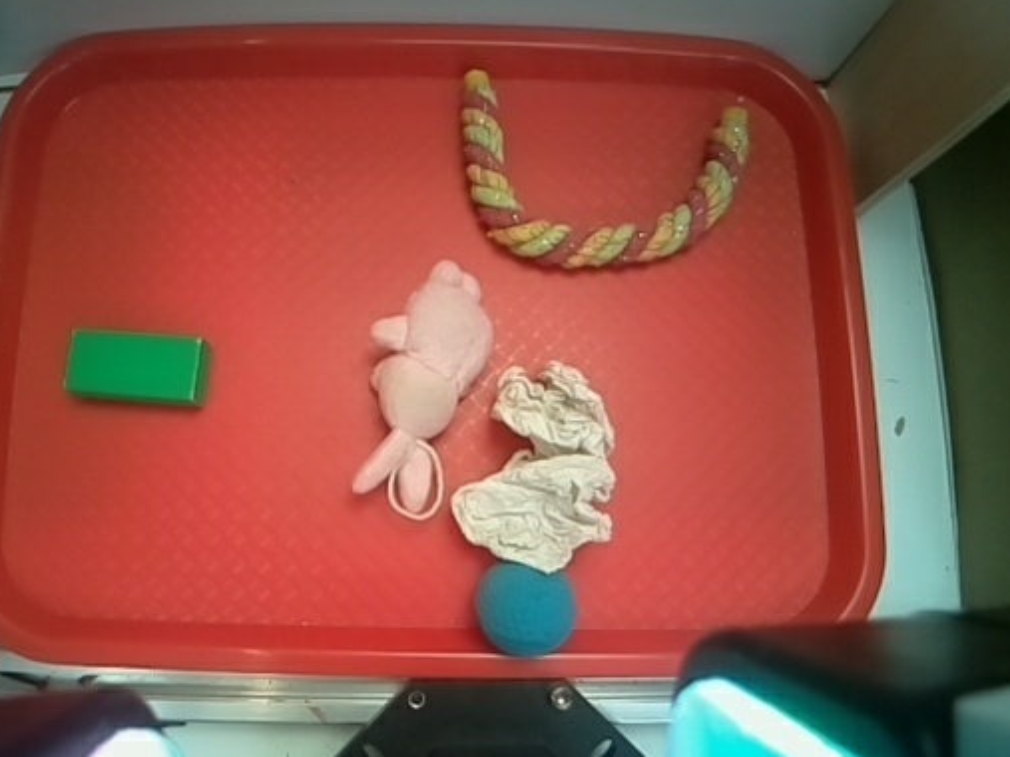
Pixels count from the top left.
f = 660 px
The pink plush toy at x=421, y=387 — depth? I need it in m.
It's 0.265 metres away.
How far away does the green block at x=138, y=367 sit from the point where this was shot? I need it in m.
0.284 metres, roughly.
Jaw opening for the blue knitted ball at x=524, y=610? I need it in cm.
Looks like 4.0 centimetres.
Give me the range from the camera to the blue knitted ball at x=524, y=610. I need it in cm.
That's 26.3 centimetres.
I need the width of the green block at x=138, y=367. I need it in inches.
Something like 1.2 inches.
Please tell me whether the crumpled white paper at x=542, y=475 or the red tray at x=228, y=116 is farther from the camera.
The red tray, by depth.
